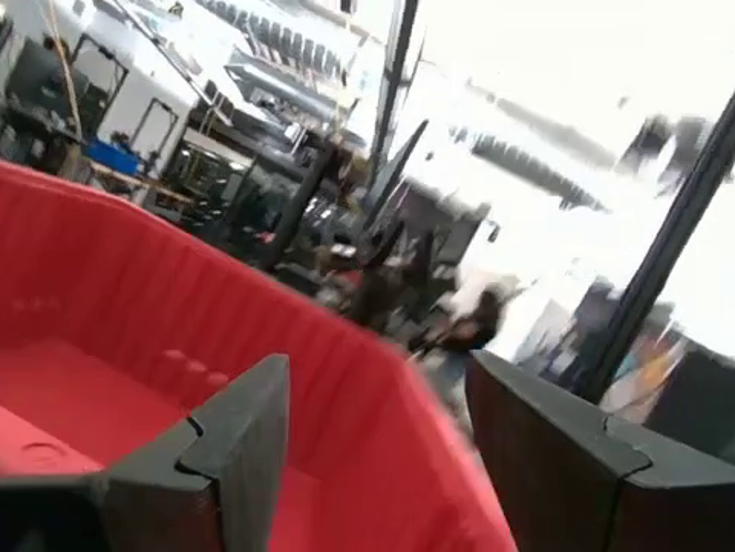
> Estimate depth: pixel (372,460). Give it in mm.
roughly 462 millimeters
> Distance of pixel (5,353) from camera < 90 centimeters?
yes
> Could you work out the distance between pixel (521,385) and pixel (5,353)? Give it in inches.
roughly 24.2 inches
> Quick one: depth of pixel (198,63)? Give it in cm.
roughly 544.4 centimeters
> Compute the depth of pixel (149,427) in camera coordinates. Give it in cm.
roughly 54.4 centimeters
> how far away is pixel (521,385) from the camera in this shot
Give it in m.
roughly 0.087 meters
